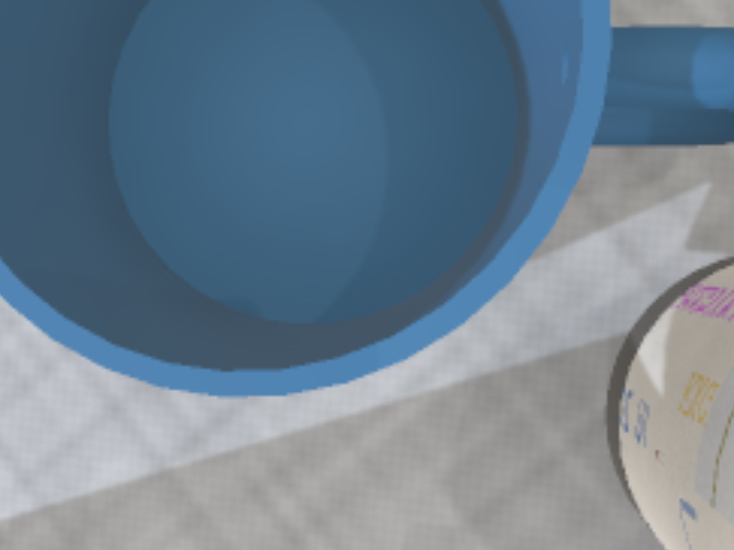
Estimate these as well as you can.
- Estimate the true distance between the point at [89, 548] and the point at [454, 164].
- 10.3cm.
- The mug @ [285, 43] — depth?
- 21.9cm.
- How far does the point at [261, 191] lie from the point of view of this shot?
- 22.0cm.
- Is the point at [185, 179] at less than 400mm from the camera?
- Yep.
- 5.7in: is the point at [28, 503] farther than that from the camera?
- Yep.
